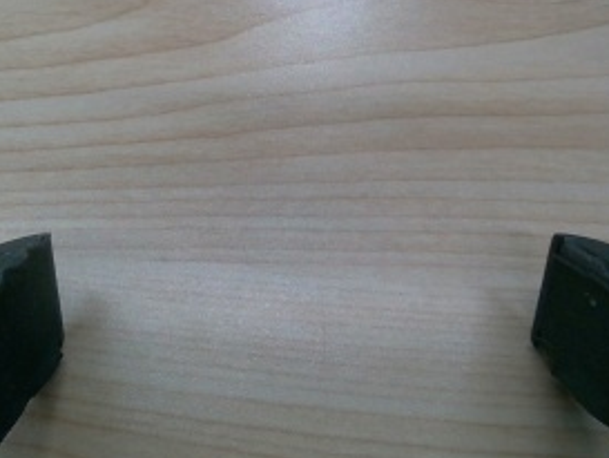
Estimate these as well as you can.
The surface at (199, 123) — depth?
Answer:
11.7 cm
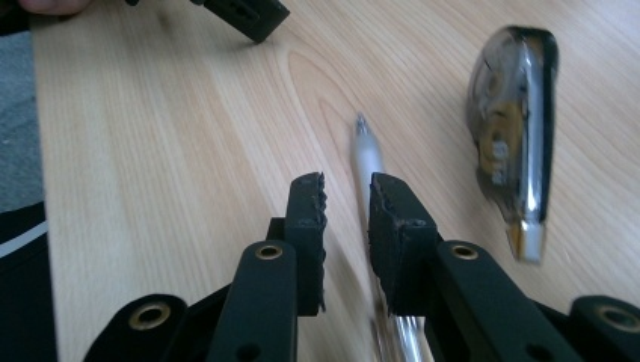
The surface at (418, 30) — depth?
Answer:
20.1 cm
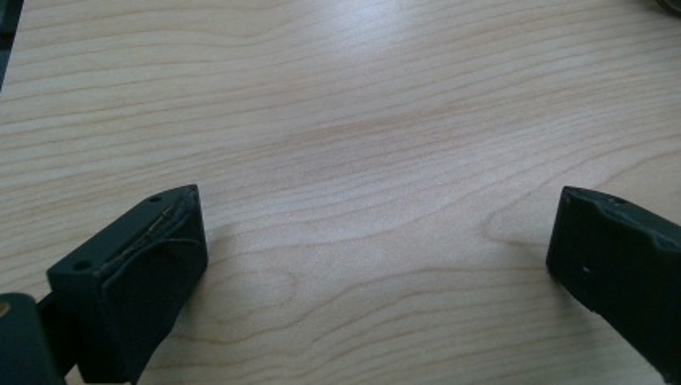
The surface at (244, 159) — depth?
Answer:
10.8 cm
